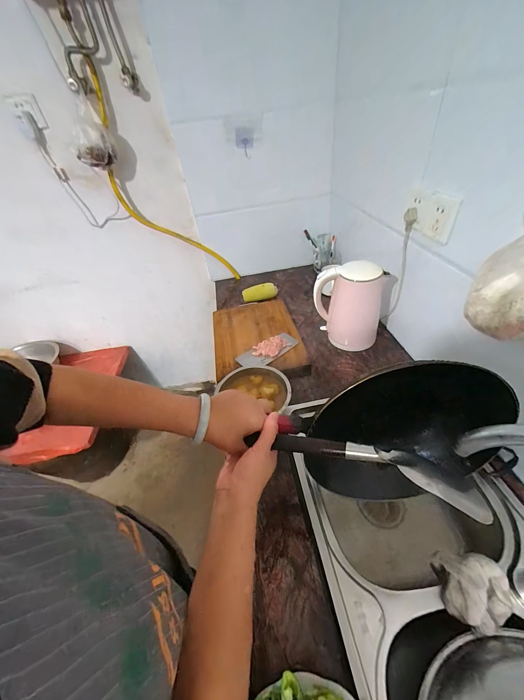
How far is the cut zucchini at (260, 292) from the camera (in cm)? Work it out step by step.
Endpoints: (242, 296), (277, 288)
Real size ≈ 15.2 cm
Size in pixels = √((277 - 242)² + (296 - 288)²) = 36 px
Focal length ≈ 270 px
Distance = focal length · real size / size in pixels = 270 · 15.2 / 36 = 114.0 cm
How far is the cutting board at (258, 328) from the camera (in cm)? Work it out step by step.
Endpoints: (214, 361), (304, 344)
Real size ≈ 31.6 cm
Size in pixels = √((304 - 214)² + (361 - 344)²) = 92 px
Distance = focal length · real size / size in pixels = 270 · 31.6 / 92 = 92.7 cm
